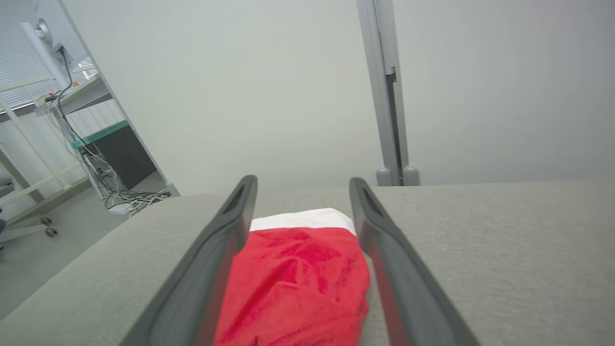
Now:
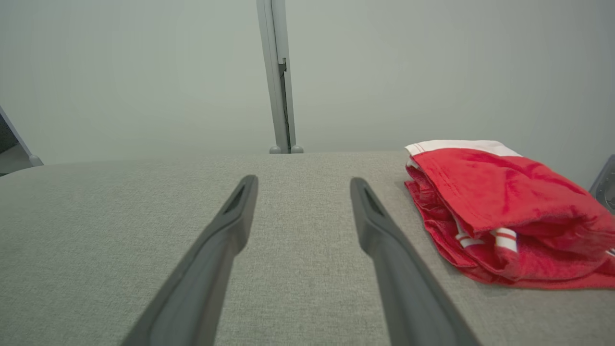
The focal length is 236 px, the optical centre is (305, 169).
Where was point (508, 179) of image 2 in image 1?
out of view
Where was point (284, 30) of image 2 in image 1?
[393, 34]
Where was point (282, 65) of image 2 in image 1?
[391, 76]
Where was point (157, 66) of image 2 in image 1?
[261, 97]
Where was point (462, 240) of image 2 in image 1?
out of view
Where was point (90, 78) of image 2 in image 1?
[207, 115]
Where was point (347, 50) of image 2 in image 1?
[480, 43]
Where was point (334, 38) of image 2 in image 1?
[461, 30]
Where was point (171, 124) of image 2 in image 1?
[275, 151]
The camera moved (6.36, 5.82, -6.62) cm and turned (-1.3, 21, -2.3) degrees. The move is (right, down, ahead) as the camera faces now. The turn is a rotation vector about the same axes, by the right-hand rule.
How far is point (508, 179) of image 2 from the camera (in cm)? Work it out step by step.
In image 1: out of view, so can't triangulate
Depth ~ 24.3 cm
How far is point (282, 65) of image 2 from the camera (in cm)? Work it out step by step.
In image 1: (391, 76)
Lens distortion: small
Without the rotation = (391, 76) rotated by (1.3, -21, 2.3) degrees = (305, 77)
Parallax in x = 305 - 282 = 23 px
Pixels from centre = 305 - 305 = 0 px
Depth = (focal length * move right - pixels from centre * move ahead) / parallax = (236 * 6.36 - 0 * (-6.62)) / 23 = (1500.96 - 0) / 23 = 1500.96 / 23 = 65.3 cm
